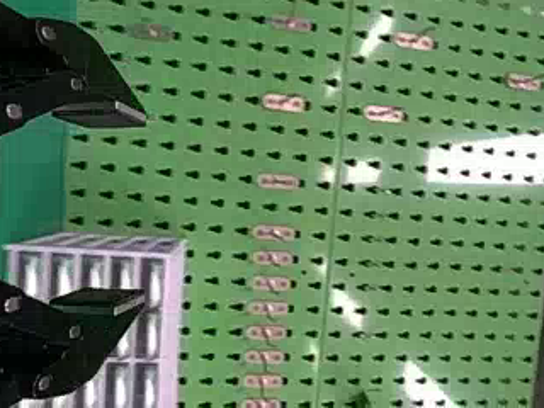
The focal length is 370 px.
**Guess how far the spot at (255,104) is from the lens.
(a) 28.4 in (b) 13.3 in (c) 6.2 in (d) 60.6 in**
a

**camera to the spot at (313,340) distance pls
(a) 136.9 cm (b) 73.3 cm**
b

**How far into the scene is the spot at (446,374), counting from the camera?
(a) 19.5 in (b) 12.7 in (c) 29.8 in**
c

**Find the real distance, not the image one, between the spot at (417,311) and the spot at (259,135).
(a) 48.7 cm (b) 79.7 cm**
a

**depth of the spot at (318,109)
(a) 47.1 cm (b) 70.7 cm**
b

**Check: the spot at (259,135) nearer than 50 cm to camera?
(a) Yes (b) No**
b

